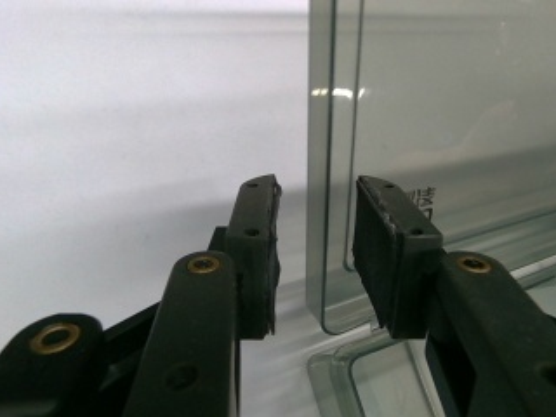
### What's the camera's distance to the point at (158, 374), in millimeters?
49 mm.

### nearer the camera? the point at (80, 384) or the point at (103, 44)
The point at (80, 384).

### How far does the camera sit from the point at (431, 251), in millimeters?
77 mm.

